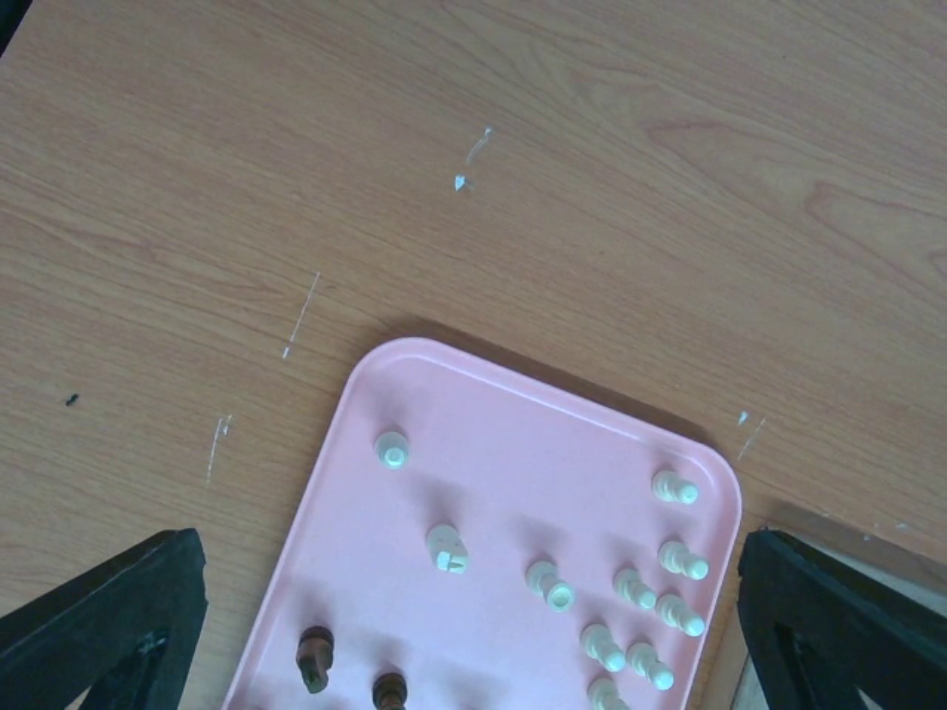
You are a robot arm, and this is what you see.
Are the gripper fingertips closer than 300 millimeters to the pink rounded-corner plastic tray seen at <540, 474>? Reply YES or NO.
YES
